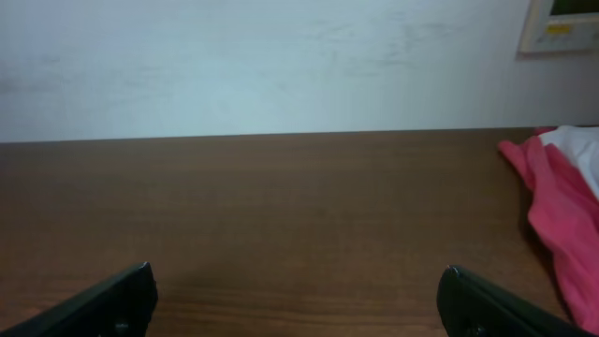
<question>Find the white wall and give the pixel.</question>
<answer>262,65</answer>
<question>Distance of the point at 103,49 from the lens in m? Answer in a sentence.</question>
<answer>The z-distance from the camera to the point at 103,49 is 0.577 meters.</answer>
